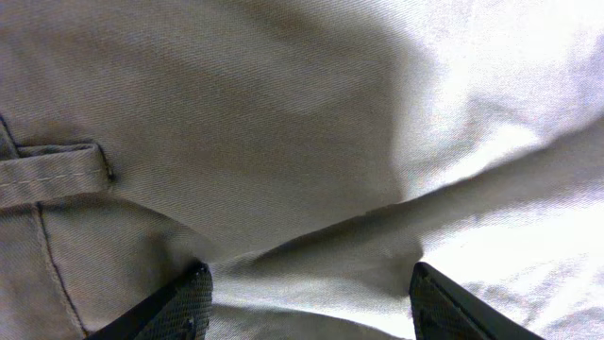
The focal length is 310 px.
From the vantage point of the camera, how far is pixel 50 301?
90 millimetres

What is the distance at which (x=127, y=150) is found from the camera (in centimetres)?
8.8

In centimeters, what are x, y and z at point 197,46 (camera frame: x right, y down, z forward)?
(-2.9, -3.4, 8.3)

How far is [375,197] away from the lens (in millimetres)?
105

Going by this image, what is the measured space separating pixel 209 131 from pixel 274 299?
0.062m

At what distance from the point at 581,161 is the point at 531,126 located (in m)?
0.032

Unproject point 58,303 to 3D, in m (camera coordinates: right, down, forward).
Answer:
(-0.073, 0.040, 0.090)

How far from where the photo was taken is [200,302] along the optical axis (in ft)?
0.287

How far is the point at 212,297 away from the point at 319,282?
0.037 m

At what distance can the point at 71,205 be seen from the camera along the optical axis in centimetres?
8.8

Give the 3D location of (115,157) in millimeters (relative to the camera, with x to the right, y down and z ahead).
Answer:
(-55, -4, 89)

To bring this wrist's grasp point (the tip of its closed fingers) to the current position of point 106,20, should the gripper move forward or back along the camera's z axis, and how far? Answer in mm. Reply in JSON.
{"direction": "back", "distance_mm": 20}

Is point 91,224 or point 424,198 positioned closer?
point 91,224

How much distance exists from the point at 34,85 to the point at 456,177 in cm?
13.1

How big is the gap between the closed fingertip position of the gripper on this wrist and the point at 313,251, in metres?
0.013

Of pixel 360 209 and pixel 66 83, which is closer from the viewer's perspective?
pixel 66 83

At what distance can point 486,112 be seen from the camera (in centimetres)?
10.6

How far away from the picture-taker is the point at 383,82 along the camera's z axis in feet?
0.315

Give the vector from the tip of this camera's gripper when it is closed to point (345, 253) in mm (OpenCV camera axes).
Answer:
(16, -4, 13)

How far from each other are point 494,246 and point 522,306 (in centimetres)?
3.7

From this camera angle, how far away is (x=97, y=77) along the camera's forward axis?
3.17 inches

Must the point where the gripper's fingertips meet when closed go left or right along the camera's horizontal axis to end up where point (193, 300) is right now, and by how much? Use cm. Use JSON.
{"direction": "left", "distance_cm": 2.9}

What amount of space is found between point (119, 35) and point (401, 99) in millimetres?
82

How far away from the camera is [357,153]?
0.100m
